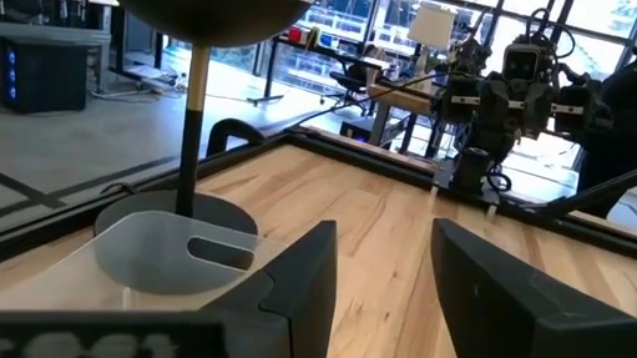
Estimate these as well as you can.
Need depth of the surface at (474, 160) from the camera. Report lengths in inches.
around 27.5 inches
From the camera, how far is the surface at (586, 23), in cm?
around 335.7 centimeters
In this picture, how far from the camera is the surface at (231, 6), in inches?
around 10.9 inches
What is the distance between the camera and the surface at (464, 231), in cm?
around 9.4 centimeters
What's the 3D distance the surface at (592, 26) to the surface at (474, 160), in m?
around 3.669 meters
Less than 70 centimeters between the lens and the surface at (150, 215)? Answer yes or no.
yes
